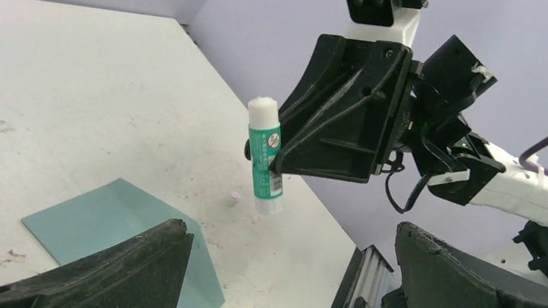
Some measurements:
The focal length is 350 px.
L/R offset to the envelope at [114, 225] from the tips?
I'd say 228 mm left.
how far till the fingertips are even with the envelope at [114, 225]
Around 153 mm to go.
